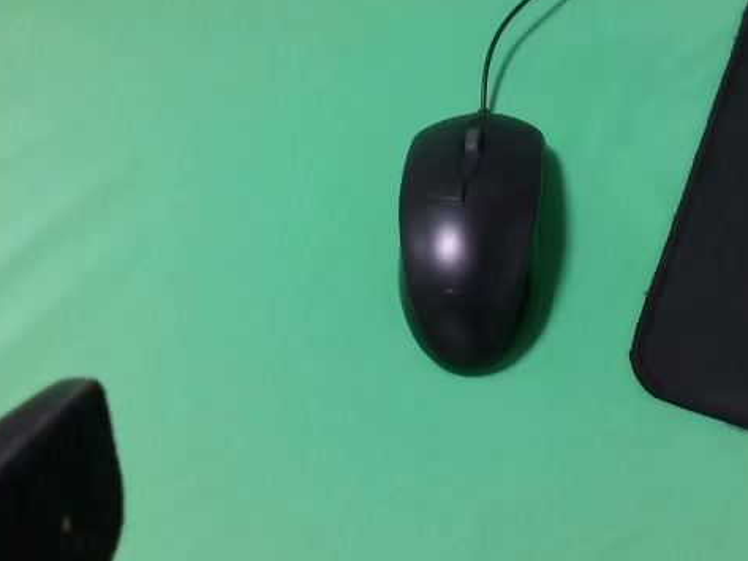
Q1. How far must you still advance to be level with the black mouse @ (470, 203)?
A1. The black mouse @ (470, 203) is 0.234 metres ahead.

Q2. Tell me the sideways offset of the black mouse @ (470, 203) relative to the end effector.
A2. My estimate is 0.003 metres to the left.

